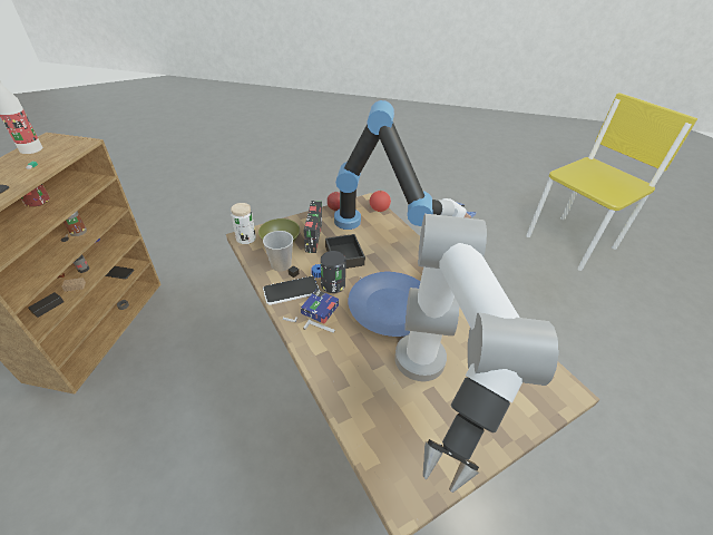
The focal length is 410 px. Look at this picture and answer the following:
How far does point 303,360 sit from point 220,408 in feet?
2.865

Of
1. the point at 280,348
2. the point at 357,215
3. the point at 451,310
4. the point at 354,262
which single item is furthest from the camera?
the point at 280,348

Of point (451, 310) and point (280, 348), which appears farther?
point (280, 348)

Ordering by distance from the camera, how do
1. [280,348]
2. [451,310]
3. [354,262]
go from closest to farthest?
[451,310], [354,262], [280,348]

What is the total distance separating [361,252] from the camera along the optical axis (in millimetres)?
1302

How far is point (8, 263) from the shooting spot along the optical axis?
1345 millimetres

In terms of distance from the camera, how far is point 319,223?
137.3 centimetres

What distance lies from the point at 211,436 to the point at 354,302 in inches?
36.32

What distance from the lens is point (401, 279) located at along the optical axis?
124.3cm

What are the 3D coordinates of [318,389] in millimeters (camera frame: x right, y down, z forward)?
(-92, 292, 971)

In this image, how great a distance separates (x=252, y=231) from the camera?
4.405 feet

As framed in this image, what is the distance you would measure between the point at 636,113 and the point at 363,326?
7.083 feet

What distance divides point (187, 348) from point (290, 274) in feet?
3.143

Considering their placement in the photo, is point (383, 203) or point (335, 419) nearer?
point (335, 419)

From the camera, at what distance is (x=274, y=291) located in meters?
1.196

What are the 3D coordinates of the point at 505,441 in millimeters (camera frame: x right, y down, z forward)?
(327, 384, 893)

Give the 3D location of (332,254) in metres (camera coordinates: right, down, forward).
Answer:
(-0.069, -0.037, 1.172)

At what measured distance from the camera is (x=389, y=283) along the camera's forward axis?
1.237m

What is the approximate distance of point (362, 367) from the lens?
102.2 cm

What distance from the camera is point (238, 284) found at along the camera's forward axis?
2.242 m

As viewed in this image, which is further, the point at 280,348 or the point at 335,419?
the point at 280,348

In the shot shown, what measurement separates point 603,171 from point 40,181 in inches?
109.01

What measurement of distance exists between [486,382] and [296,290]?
723 mm
